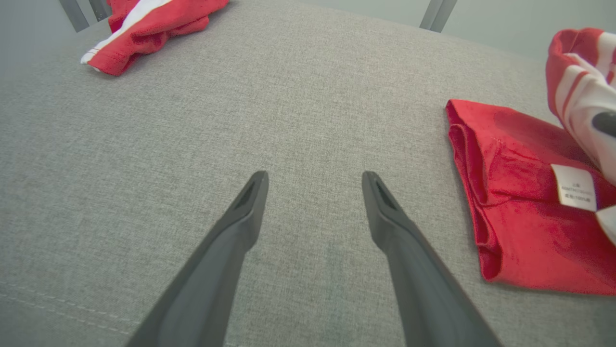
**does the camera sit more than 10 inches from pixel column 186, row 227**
no

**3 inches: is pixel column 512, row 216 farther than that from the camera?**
yes

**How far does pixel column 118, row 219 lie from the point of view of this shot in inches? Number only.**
5.2

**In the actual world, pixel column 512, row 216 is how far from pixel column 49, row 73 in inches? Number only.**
14.8

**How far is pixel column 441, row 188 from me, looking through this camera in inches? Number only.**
6.6

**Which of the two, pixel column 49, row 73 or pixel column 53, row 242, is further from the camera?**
pixel column 49, row 73

